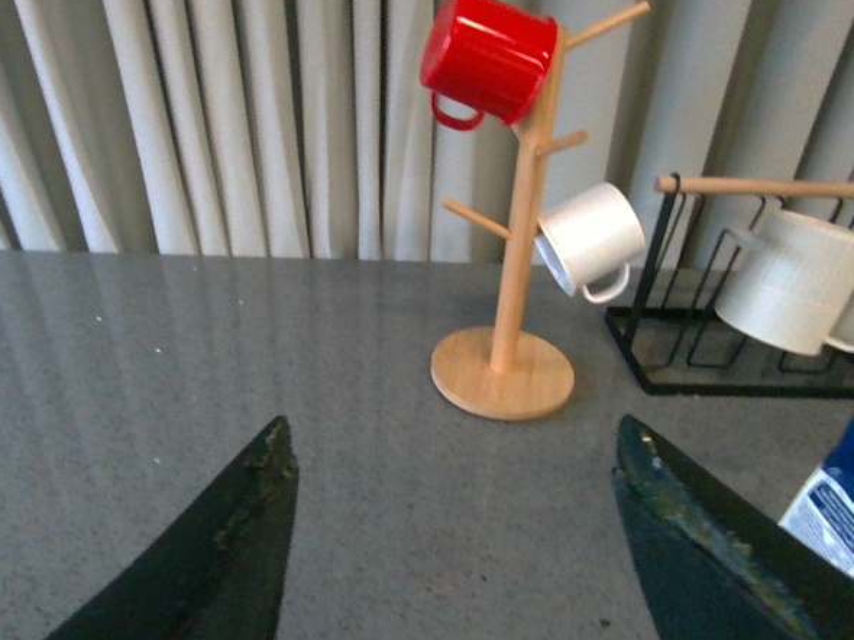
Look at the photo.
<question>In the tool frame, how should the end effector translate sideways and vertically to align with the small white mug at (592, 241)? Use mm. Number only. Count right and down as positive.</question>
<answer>(145, 109)</answer>
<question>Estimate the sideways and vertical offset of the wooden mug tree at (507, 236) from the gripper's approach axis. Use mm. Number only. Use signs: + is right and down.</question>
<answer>(82, 111)</answer>
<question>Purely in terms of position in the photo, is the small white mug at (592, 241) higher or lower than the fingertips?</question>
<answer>higher</answer>
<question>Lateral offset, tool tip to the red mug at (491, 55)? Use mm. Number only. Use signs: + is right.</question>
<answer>54</answer>
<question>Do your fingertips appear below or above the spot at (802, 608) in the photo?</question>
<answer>above</answer>
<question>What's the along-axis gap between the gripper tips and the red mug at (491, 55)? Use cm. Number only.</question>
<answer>31.1</answer>
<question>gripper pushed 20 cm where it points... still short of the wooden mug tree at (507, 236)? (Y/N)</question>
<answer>Y</answer>
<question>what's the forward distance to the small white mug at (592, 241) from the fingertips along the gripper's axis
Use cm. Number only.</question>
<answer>32.6</answer>
